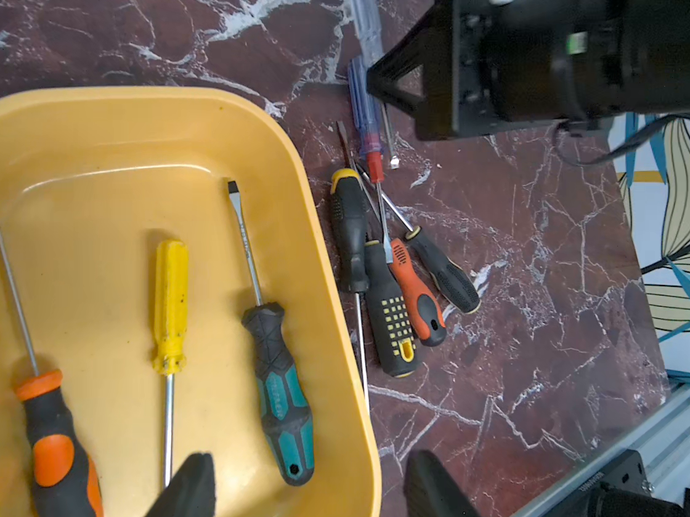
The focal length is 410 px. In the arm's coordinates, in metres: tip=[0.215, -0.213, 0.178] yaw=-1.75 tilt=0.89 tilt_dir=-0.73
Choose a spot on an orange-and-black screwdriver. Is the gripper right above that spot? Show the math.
Orange-and-black screwdriver: at (65, 485)
Spot straight below the gripper: (148, 398)
Error right in the image ≈ -0.037 m
Error up in the image ≈ -0.030 m
Image right, in the arm's axes = (cos(yaw), sin(yaw)) = (cos(-1.75), sin(-1.75)) = (-0.178, -0.984)
Image up, in the arm's axes = (-sin(yaw), cos(yaw)) = (0.984, -0.178)
Move = error right × image right + error up × image up = -0.037 × (-0.178, -0.984) + (-0.030) × (0.984, -0.178) = (-0.023, 0.042) m
New position = tip + move = (0.215, -0.213) + (-0.023, 0.042) = (0.192, -0.171) m
Length of the move = √((-0.023)² + 0.042²) = 0.048 m
Lined up (within 0.02 m)? 0.048 ≥ 0.02, so no
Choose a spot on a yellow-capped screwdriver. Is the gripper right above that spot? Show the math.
Yellow-capped screwdriver: at (172, 249)
Spot straight below the gripper: (148, 398)
Error right in the image ≈ 0.001 m
Error up in the image ≈ 0.074 m
Image right, in the arm's axes = (cos(yaw), sin(yaw)) = (cos(-1.75), sin(-1.75)) = (-0.178, -0.984)
Image up, in the arm's axes = (-sin(yaw), cos(yaw)) = (0.984, -0.178)
Move = error right × image right + error up × image up = 0.001 × (-0.178, -0.984) + 0.074 × (0.984, -0.178) = (0.073, -0.014) m
New position = tip + move = (0.215, -0.213) + (0.073, -0.014) = (0.288, -0.227) m
Length of the move = √(0.073² + (-0.014)²) = 0.074 m
Lined up (within 0.02 m)? 0.074 ≥ 0.02, so no
